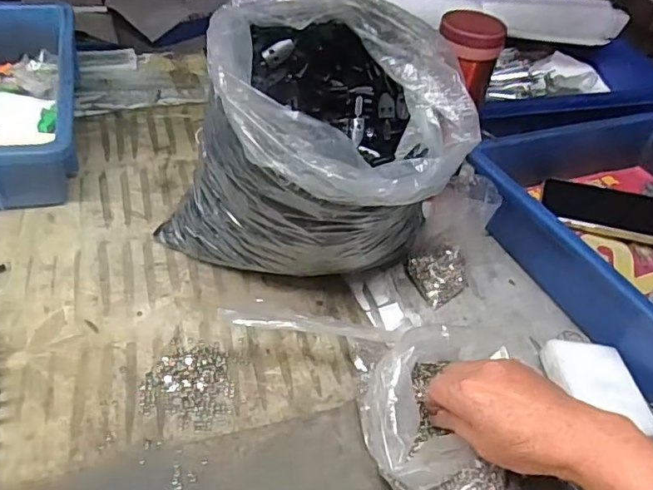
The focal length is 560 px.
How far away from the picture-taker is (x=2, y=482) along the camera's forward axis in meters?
0.34

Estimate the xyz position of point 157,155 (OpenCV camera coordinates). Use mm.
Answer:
(-184, -97, 610)

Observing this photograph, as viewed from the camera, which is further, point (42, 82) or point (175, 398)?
point (42, 82)

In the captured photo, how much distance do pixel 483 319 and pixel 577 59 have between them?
1.654 feet

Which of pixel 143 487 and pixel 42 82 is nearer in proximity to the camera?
pixel 143 487

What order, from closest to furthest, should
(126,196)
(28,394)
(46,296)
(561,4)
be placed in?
(28,394) < (46,296) < (126,196) < (561,4)

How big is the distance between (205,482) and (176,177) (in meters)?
0.33

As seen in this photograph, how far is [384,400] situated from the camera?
0.37m

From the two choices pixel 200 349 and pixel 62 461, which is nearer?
pixel 62 461

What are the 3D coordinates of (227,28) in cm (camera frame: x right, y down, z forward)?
(-6.3, -13.6, 35.7)

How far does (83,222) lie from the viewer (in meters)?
0.53

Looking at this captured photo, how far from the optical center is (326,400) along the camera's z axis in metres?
0.42

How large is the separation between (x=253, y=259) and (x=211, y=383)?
0.340ft

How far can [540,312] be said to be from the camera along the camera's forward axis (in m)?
0.51

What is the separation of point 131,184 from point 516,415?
42.8 cm

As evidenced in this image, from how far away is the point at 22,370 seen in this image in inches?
16.08

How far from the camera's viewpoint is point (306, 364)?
44.2cm

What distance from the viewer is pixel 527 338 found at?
484 mm

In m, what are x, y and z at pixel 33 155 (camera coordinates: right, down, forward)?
(-0.251, -0.077, 0.480)

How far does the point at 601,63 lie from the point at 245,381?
68.1 centimetres

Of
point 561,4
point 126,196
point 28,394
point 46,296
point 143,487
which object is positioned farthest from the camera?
point 561,4

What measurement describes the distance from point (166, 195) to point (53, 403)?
0.791ft

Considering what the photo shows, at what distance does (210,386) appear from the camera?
415 millimetres
